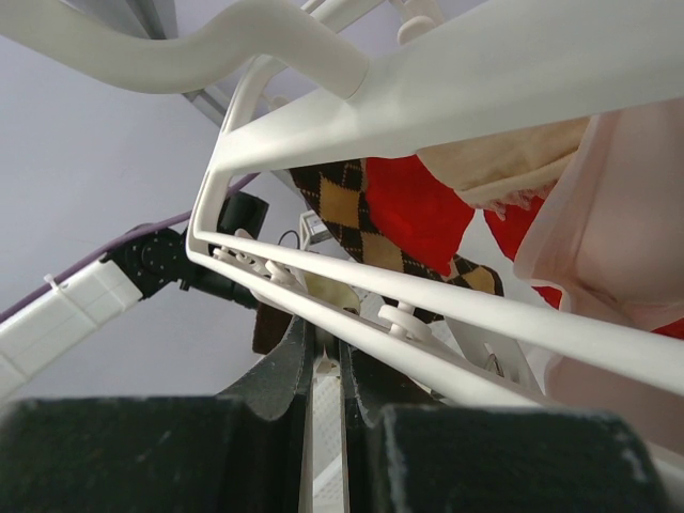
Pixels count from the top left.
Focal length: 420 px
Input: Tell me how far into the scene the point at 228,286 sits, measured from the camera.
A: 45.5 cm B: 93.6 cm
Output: A
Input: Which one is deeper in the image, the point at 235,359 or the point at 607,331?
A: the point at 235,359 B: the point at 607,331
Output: A
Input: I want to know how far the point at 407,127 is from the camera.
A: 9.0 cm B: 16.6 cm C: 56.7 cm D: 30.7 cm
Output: A
